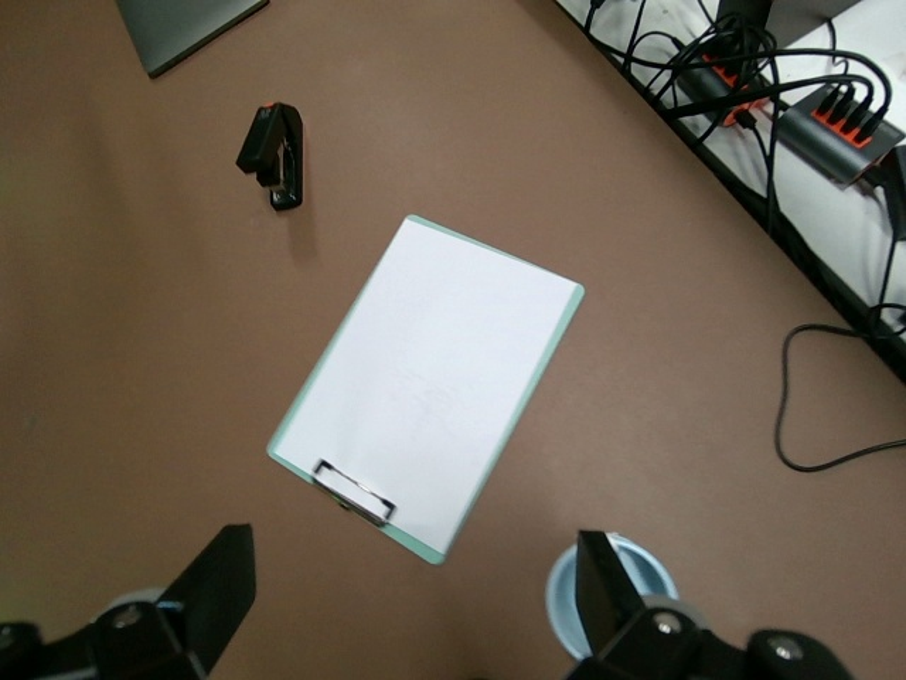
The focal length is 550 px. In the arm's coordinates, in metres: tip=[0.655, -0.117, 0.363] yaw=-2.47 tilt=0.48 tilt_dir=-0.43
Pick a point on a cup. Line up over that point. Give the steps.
Cup: pixel (565, 614)
Going straight down, the gripper lands at: (534, 523)
Error right in the image: about 0.025 m
Error up in the image: about -0.066 m
Image right, in the arm's axes = (cos(yaw), sin(yaw)) = (cos(-2.47), sin(-2.47)) = (-0.783, -0.622)
Image up, in the arm's axes = (-sin(yaw), cos(yaw)) = (0.622, -0.783)
Move = error right * image right + error up * image up = 0.025 * (-0.783, -0.622) + (-0.066) * (0.622, -0.783) = (-0.061, 0.036) m
New position = tip + move = (0.655, -0.117) + (-0.061, 0.036) = (0.594, -0.081) m
Length of the move = sqrt((-0.061)^2 + 0.036^2) = 0.071 m
Lined up before the move (within 0.02 m)? 0.071 >= 0.02, so no
